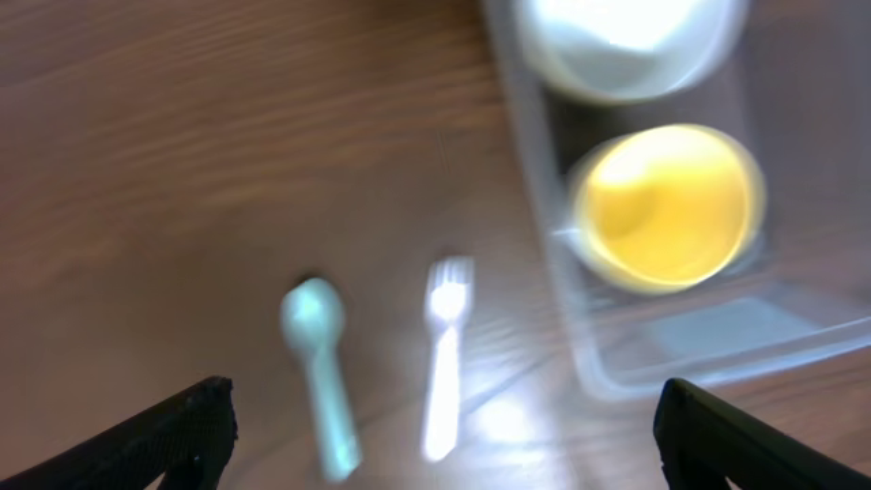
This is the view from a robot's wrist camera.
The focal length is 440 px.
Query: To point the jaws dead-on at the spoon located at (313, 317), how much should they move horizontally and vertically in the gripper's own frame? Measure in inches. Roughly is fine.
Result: Left: 4in / down: 5in.
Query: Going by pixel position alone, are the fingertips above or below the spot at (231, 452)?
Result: Above.
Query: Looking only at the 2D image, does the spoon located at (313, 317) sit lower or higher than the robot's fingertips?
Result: Higher.
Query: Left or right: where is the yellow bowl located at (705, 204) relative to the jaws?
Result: Right.
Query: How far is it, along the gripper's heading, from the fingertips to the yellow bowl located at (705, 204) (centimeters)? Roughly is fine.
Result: Approx. 15cm.
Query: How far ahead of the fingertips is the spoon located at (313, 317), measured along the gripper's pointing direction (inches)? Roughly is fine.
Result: Approx. 8in.
